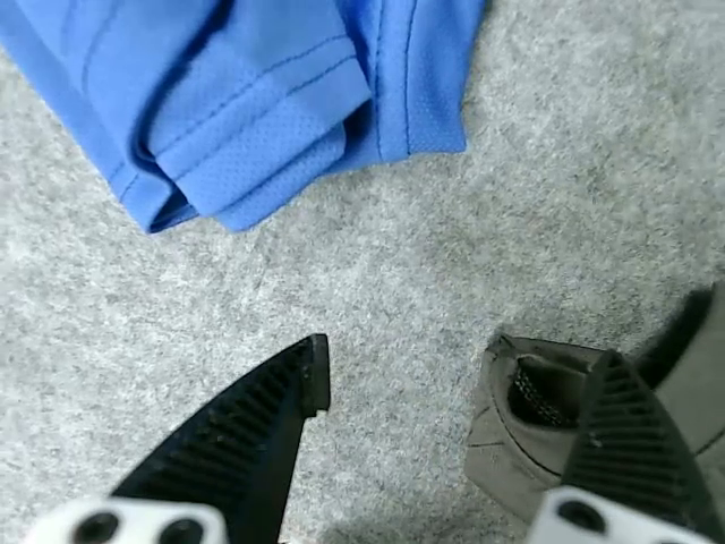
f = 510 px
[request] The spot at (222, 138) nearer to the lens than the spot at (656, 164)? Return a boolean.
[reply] true
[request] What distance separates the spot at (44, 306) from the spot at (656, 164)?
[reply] About 0.197 m.
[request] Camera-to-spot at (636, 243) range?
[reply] It's about 0.164 m away.
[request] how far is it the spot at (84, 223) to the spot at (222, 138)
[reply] I get 0.080 m.
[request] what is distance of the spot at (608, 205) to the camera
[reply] 0.159 m from the camera.
